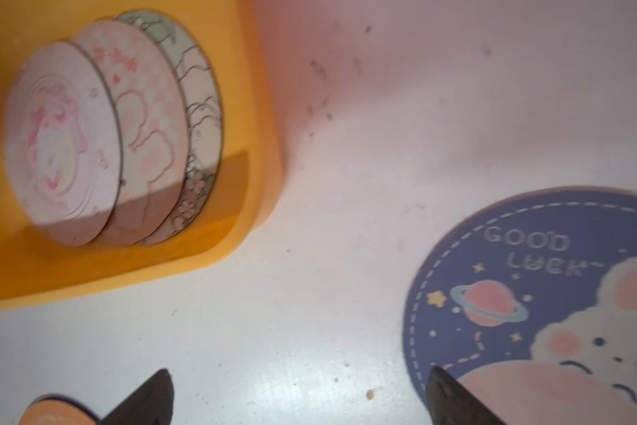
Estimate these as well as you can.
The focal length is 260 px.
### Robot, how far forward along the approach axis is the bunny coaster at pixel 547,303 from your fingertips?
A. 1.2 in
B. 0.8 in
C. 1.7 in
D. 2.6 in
D

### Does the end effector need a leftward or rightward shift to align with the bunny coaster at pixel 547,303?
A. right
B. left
A

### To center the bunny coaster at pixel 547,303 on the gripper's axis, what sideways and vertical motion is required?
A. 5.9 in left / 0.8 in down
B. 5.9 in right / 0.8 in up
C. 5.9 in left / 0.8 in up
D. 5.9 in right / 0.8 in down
D

